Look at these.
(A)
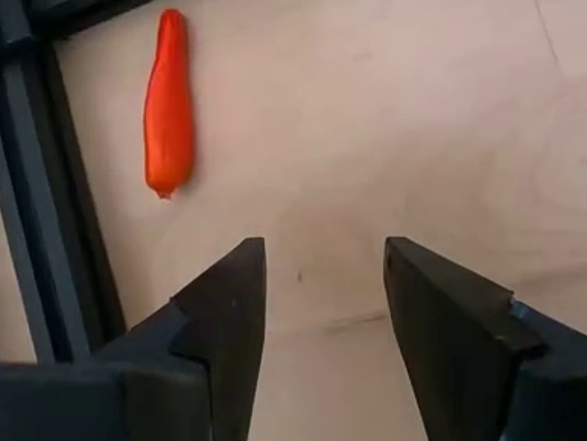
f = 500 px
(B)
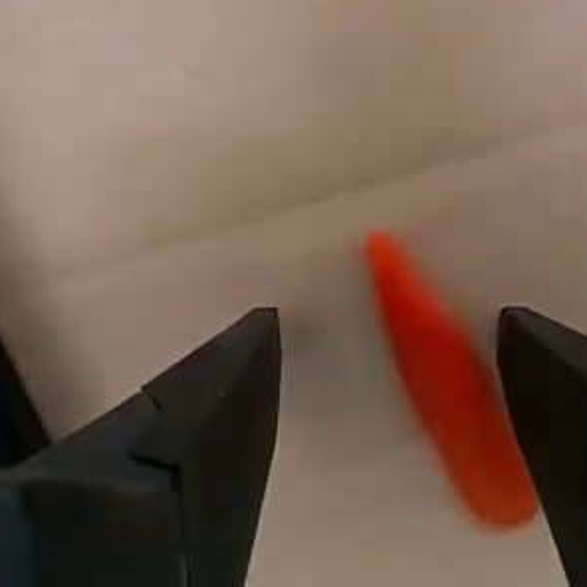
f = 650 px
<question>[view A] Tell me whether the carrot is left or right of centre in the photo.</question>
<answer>Left</answer>
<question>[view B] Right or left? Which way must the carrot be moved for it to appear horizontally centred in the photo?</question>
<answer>Left</answer>
